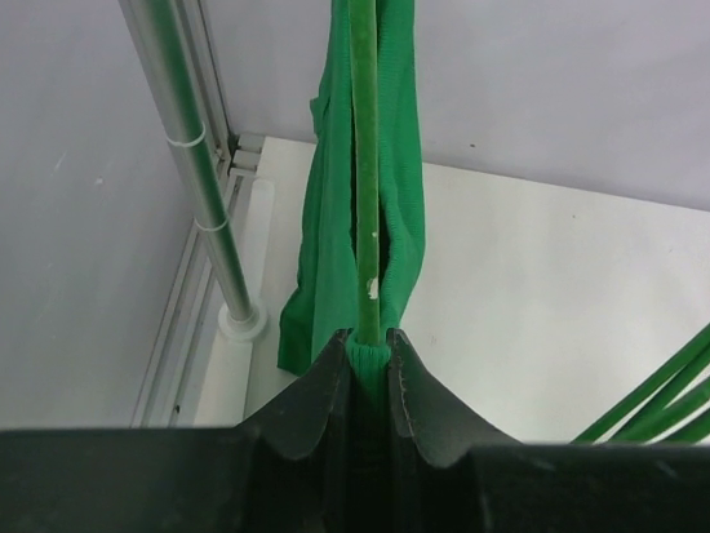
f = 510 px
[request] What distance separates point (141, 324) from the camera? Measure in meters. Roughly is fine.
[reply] approx. 0.57 m
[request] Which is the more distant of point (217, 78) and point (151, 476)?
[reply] point (217, 78)
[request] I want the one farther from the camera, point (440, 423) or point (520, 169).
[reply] point (520, 169)
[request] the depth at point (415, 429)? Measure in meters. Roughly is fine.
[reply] approx. 0.08 m
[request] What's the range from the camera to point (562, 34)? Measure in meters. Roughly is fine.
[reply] approx. 0.50 m
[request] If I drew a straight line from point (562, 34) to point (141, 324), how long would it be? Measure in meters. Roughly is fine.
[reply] approx. 0.54 m
